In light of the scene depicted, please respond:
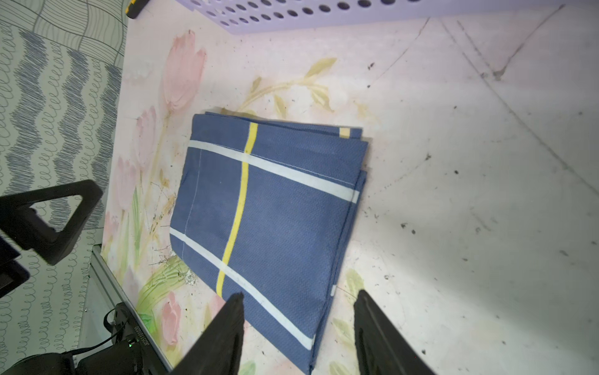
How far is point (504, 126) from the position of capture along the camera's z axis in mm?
113

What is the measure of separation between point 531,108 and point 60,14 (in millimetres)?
669

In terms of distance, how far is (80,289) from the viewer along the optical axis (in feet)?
1.648

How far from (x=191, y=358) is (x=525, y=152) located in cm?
16.8

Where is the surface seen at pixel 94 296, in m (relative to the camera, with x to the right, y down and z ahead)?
(-0.452, 0.234, 0.468)

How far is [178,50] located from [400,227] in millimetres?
368

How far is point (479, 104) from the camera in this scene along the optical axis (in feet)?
0.391

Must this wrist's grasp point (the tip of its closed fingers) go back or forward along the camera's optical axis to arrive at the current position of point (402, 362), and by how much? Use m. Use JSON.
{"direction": "back", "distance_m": 0.038}

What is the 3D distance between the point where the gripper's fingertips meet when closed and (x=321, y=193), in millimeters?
82

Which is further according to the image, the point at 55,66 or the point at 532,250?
the point at 55,66

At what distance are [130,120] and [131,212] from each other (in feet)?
0.545

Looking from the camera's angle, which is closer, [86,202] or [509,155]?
[509,155]

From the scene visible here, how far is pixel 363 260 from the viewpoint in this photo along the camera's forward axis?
150 mm

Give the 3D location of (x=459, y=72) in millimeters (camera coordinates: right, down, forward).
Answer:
(97, -62, 125)

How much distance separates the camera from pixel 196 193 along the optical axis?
9.78 inches

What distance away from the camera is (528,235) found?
0.106 m

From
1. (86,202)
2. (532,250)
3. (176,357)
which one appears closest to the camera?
(532,250)

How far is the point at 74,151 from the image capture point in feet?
1.448

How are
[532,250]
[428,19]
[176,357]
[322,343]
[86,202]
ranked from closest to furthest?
[532,250] < [428,19] < [322,343] < [86,202] < [176,357]

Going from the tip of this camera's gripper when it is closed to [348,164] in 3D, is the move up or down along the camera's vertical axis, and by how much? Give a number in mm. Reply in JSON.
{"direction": "up", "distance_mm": 64}

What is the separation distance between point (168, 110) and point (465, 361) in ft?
1.327

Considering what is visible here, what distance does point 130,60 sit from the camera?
1.357ft

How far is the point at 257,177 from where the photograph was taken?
0.197 m

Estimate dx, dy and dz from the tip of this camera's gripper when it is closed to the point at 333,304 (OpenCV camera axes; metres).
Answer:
(0.028, 0.036, 0.066)

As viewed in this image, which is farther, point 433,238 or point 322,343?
point 322,343

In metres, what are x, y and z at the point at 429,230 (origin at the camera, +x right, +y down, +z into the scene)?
(0.082, 0.027, 0.130)

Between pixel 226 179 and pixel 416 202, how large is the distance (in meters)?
0.174
